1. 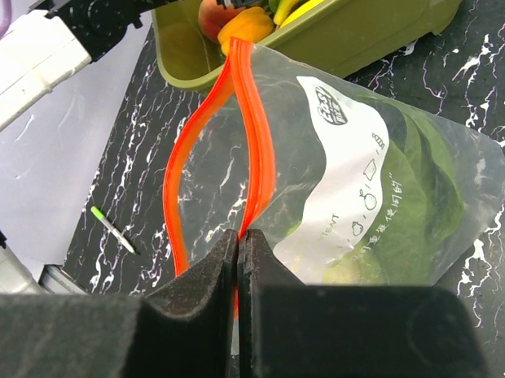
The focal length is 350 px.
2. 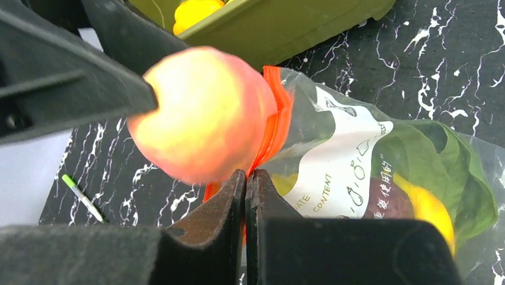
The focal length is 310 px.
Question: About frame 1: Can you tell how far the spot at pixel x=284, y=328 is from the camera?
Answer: Roughly 3.3 centimetres.

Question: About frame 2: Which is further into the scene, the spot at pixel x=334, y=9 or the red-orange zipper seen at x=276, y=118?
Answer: The spot at pixel x=334, y=9 is further.

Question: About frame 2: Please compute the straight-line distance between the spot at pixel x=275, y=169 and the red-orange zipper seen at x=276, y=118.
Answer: roughly 2.6 centimetres

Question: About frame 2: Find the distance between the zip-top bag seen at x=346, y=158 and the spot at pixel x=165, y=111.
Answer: Estimated: 10.3 centimetres.

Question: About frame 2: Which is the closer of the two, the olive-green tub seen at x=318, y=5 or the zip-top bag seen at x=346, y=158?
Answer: Should be the zip-top bag.

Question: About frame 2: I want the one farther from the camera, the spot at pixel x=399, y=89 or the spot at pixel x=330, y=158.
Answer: The spot at pixel x=399, y=89 lies farther out.

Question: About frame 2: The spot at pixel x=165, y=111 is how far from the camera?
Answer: Roughly 14.3 centimetres from the viewpoint.

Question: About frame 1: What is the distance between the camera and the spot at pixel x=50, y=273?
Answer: Depth: 76.7 centimetres.

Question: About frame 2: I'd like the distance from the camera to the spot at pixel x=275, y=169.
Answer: I'd estimate 15.7 centimetres.

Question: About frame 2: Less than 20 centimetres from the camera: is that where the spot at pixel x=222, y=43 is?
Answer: No.

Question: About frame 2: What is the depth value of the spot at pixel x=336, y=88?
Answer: The depth is 40.1 centimetres.

